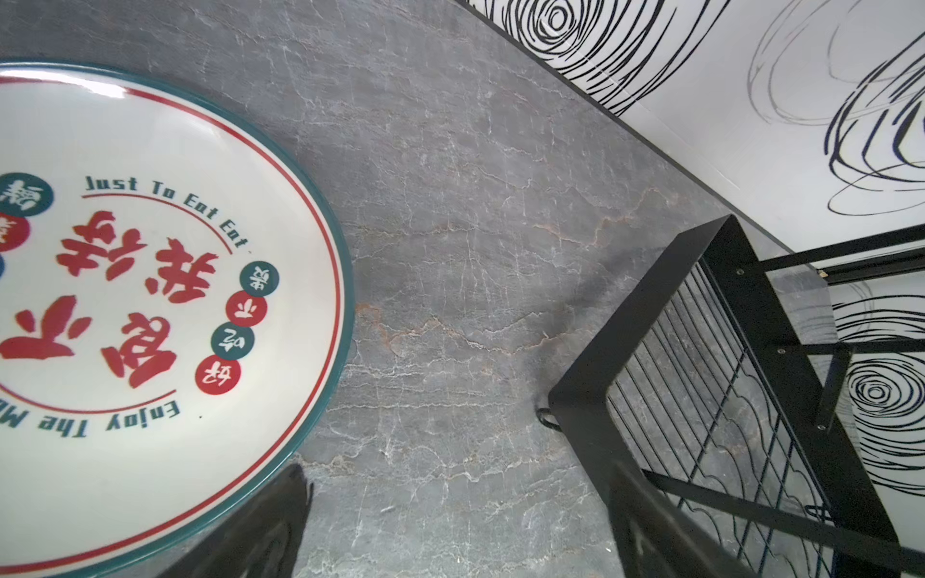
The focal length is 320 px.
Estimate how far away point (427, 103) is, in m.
0.263
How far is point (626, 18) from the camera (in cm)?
33.8
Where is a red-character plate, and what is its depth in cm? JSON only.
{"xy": [178, 297], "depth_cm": 16.1}
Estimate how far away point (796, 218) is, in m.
0.545
